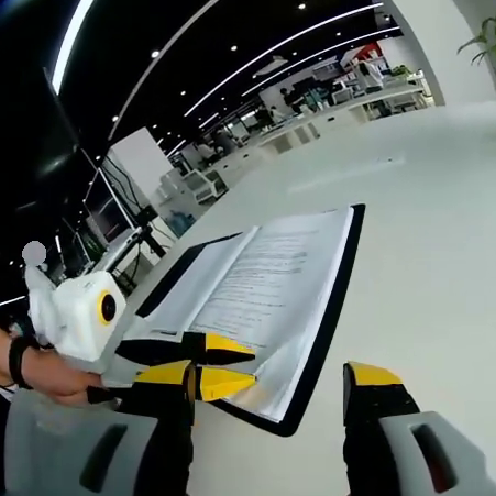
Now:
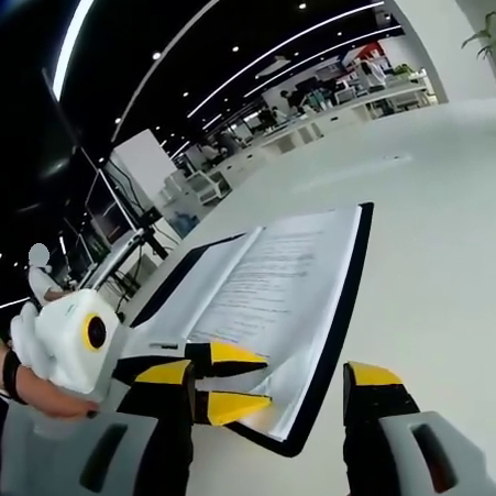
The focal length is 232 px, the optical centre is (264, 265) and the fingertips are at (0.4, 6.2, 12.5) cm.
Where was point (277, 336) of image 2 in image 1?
[272, 328]
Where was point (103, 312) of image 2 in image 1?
[115, 292]
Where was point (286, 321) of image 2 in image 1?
[280, 314]
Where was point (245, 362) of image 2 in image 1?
[240, 352]
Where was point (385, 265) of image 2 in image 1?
[374, 263]
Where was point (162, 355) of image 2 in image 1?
[162, 340]
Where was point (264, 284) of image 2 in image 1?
[260, 280]
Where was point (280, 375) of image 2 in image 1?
[274, 362]
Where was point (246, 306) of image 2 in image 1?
[243, 300]
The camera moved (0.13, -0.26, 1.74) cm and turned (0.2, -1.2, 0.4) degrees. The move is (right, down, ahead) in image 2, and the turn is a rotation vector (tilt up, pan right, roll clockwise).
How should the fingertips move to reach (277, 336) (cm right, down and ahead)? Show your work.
Match in image 1: (272, 328)
Lens distortion: small
Without the rotation = (272, 328) rotated by (-0.2, 1.2, -0.4) degrees = (277, 329)
Disparity in y = 329 - 336 = -7 px, too small to triangulate
Depth by eye ~ 20.4 cm
Right of the camera ~ 1.2 cm
Down from the camera ~ 6.4 cm
From the fingertips = (right, down, depth) - fingertips = (1.2, 6.4, 20.4) - (0.4, 6.2, 12.5) = (0.8, 0.2, 7.9) cm
Between the fingers? no
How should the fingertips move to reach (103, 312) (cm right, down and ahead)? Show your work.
Match in image 1: (115, 292)
Lens distortion: too large to triangulate
Depth by eye ~ 13.4 cm
Right of the camera ~ -11.4 cm
Down from the camera ~ 3.3 cm
From the fingertips = (right, down, depth) - fingertips = (-11.4, 3.3, 13.4) - (0.4, 6.2, 12.5) = (-11.8, -2.9, 0.9) cm
Between the fingers? no
